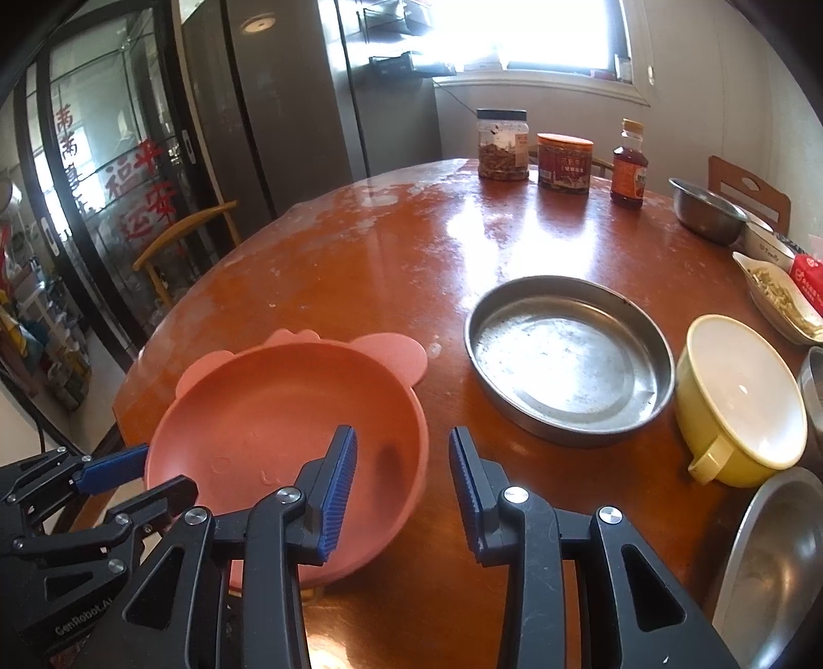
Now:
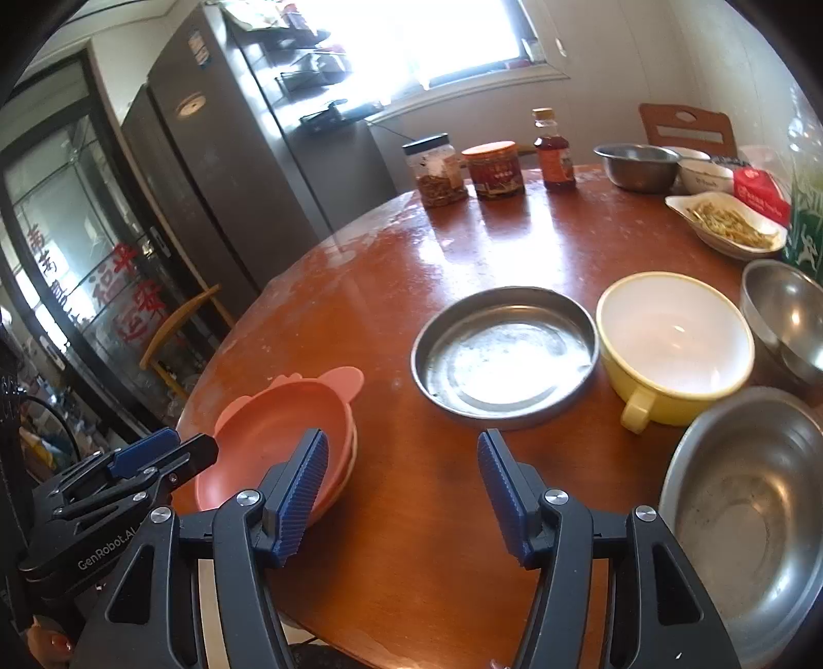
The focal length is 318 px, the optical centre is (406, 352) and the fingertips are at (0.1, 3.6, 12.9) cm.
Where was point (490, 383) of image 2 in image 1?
[547, 382]
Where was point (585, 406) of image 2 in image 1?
[646, 439]
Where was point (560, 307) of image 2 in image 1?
[631, 321]
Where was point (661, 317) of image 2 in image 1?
[728, 369]
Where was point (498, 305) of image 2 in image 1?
[563, 296]
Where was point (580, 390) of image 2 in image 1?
[651, 421]
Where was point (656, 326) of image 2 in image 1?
[719, 376]
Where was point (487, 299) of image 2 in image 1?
[554, 286]
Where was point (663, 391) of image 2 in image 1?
[743, 448]
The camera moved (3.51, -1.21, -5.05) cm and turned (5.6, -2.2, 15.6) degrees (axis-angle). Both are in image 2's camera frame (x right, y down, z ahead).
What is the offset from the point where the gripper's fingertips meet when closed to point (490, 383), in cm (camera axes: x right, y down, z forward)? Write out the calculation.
Same point in image 1: (547, 382)
Lens distortion: too large to triangulate
Depth by eye ≈ 22.2 cm
Right of the camera ≈ 6.0 cm
Down from the camera ≈ 2.3 cm
From the fingertips = (right, down, depth) - fingertips = (6.0, 2.3, 22.2) - (0.1, 3.6, 12.9) = (5.9, -1.3, 9.3) cm
Would closing now pinch that exact spot? no
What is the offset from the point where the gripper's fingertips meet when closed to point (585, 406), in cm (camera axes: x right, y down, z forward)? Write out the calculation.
Same point in image 1: (646, 439)
Lens distortion: too large to triangulate
Depth by eye ≈ 17.9 cm
Right of the camera ≈ 11.5 cm
Down from the camera ≈ 3.5 cm
From the fingertips = (right, down, depth) - fingertips = (11.5, 3.5, 17.9) - (0.1, 3.6, 12.9) = (11.4, -0.1, 5.0) cm
Would closing now pinch that exact spot? no
